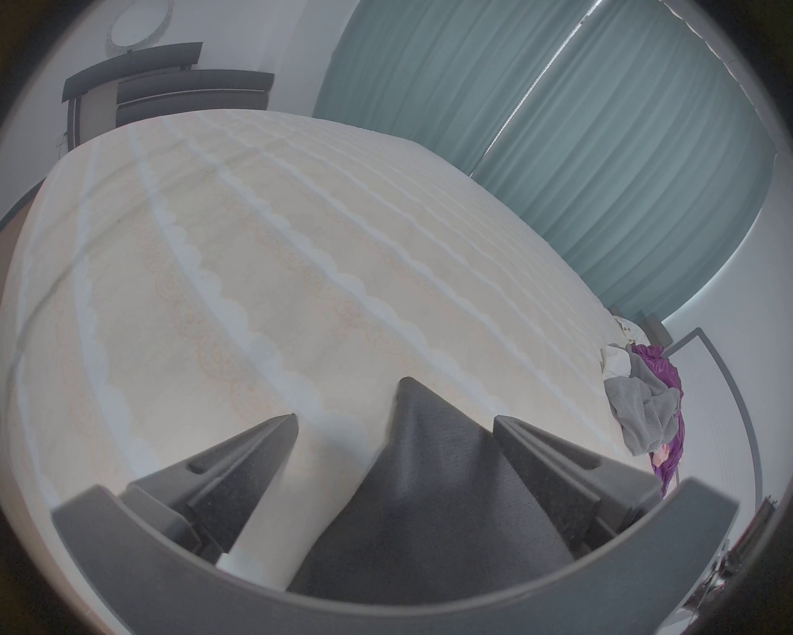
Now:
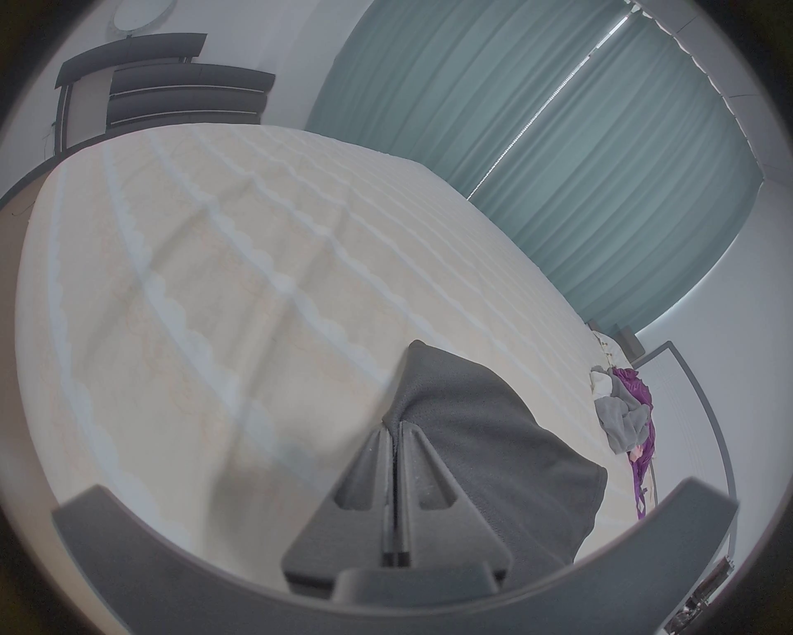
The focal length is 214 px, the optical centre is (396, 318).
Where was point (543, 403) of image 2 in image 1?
[490, 351]
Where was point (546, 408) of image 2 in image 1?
[495, 360]
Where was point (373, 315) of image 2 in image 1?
[214, 204]
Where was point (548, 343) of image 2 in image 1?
[532, 295]
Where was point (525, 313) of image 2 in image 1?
[496, 255]
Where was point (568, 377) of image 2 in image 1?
[560, 340]
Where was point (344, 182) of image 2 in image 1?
[280, 132]
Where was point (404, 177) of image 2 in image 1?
[377, 139]
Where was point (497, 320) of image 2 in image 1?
[429, 241]
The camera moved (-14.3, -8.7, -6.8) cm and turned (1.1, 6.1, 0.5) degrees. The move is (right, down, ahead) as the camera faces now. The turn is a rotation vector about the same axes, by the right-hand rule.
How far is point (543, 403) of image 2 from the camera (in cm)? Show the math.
In image 1: (490, 351)
Lens distortion: too large to triangulate
Estimated depth: about 24.9 cm
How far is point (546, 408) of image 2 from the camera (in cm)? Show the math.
In image 1: (495, 360)
Lens distortion: too large to triangulate
Estimated depth: about 24.6 cm
